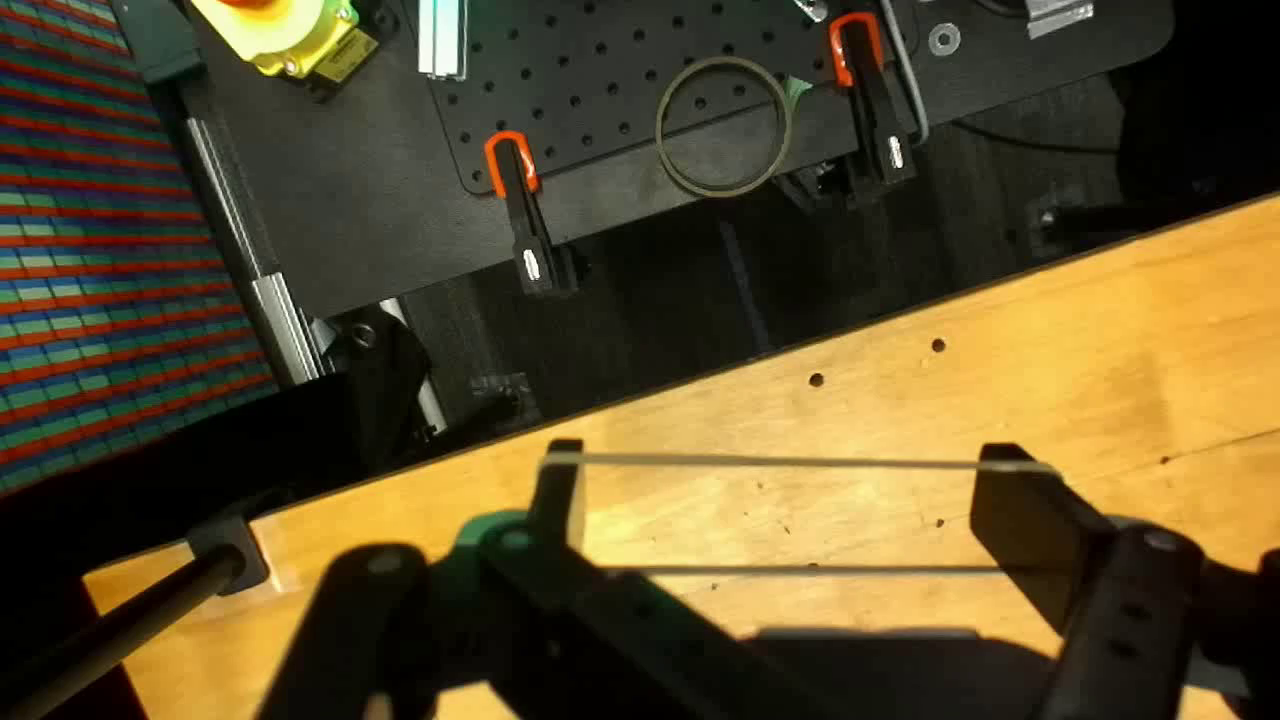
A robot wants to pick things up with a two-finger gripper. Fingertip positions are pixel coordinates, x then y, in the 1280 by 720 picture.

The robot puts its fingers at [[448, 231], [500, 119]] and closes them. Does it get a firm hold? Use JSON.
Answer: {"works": false, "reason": "slips"}

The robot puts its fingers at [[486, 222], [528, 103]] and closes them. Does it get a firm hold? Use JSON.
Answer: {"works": true}

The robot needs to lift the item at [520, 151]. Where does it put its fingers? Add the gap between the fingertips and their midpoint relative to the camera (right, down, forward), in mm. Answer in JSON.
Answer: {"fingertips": [[499, 221], [551, 206]], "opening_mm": 39, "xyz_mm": [-82, -104, 510]}

